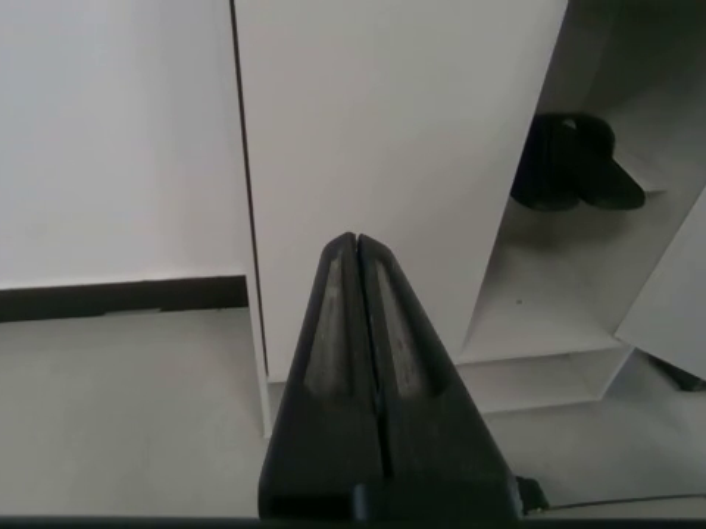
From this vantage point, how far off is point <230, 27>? Point <230, 27> sits about 37.1 cm away.
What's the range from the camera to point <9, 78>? It's roughly 57.3 cm from the lens.
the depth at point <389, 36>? Maybe 38.7 cm.
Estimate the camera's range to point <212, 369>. Close to 76.1 cm.
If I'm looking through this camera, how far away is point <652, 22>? It's about 63.3 cm away.
